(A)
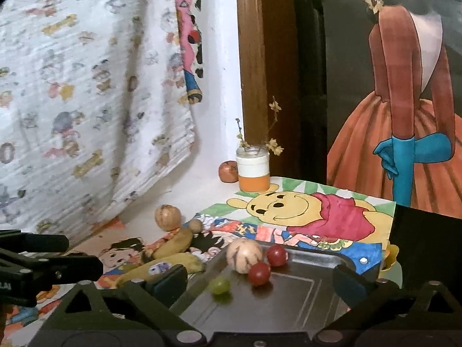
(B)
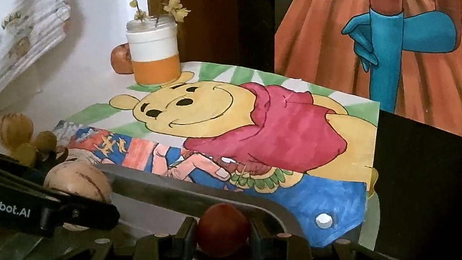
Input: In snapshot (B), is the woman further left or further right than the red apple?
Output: Right.
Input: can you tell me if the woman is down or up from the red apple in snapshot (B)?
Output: Up.
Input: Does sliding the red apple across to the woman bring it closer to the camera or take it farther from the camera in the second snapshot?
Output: Farther.
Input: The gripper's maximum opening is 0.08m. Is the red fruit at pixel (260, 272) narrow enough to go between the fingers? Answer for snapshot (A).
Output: Yep.
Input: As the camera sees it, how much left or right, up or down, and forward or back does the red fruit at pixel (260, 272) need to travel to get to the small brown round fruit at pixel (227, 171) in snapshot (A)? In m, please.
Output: Left 0.086m, up 0.182m, forward 0.333m.
